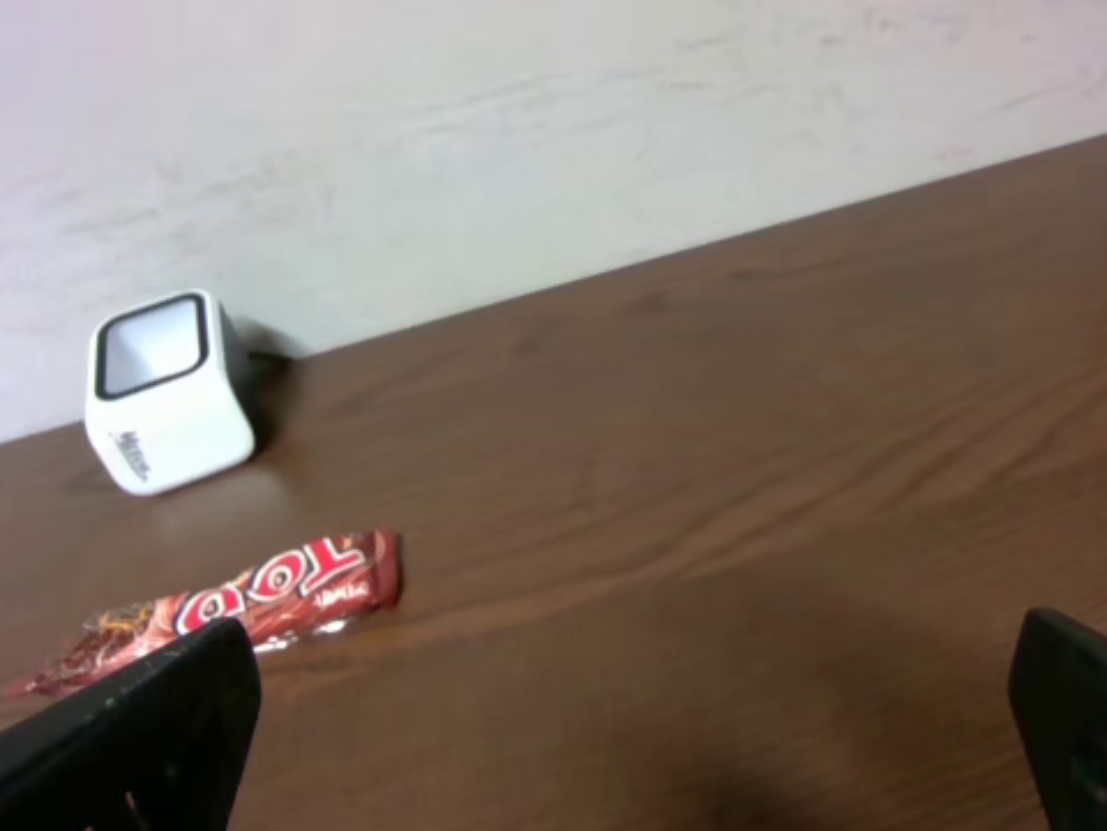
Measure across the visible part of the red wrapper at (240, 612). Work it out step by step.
Physical size ≈ 18.7 cm
Edges: (25, 686), (398, 559)
Size in the image = √((398 − 25)² + (686 − 559)²) = 394 px
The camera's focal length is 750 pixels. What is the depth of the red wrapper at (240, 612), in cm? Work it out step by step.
Distance = focal length × physical size / size in the image = 750 × 18.7 / 394 = 35.6 cm
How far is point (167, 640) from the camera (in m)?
0.331
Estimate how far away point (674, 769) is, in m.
0.249
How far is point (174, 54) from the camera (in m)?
0.481
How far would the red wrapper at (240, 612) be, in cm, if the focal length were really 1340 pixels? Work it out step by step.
Distance = focal length × physical size / size in the image = 1340 × 18.7 / 394 = 63.6 cm
